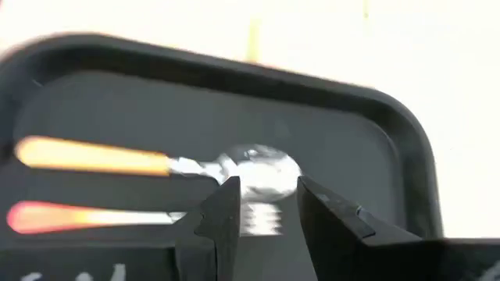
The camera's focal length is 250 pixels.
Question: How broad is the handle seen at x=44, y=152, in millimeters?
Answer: Approximately 20mm.

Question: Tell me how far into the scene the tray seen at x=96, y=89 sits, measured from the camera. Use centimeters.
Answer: I'd say 19.3cm.

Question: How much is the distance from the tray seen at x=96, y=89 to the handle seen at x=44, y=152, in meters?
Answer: It comes to 0.057m.

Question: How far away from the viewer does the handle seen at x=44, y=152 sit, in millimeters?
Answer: The handle seen at x=44, y=152 sits about 172mm away.

